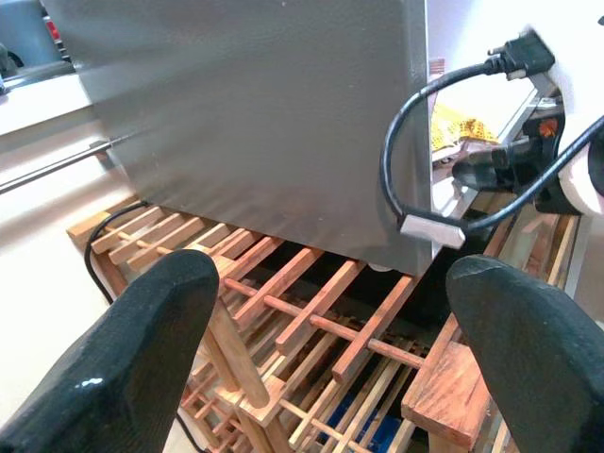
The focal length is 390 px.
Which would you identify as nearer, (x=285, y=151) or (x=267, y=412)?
(x=285, y=151)

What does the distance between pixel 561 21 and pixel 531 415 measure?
0.630 ft

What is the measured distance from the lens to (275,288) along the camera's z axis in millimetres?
316

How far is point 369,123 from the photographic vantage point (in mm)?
232

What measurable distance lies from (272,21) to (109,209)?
386 millimetres

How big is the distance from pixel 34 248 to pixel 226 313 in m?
0.281

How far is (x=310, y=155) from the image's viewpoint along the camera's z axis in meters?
0.279

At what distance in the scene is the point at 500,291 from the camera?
80 millimetres

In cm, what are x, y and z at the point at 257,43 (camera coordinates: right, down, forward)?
(-3.2, -12.3, 25.1)

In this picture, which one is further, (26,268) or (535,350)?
(26,268)

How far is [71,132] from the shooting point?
457 mm

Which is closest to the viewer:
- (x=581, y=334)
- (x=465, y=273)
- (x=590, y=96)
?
(x=581, y=334)

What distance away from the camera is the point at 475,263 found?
9.4 cm

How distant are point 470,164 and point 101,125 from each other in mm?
438

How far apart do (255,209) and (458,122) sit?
0.194 meters

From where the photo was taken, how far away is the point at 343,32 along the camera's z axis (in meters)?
0.210

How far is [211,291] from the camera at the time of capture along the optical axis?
94 mm

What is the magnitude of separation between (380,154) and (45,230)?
0.433 m

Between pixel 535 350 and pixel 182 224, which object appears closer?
pixel 535 350

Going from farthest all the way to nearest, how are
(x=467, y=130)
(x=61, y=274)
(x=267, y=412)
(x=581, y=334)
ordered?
(x=61, y=274) > (x=267, y=412) > (x=467, y=130) > (x=581, y=334)

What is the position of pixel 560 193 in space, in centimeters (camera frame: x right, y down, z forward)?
(13.4, -1.9, 20.0)

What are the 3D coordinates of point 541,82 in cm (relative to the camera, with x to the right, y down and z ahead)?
(11.9, -7.5, 19.1)

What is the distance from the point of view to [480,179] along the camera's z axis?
0.269 meters
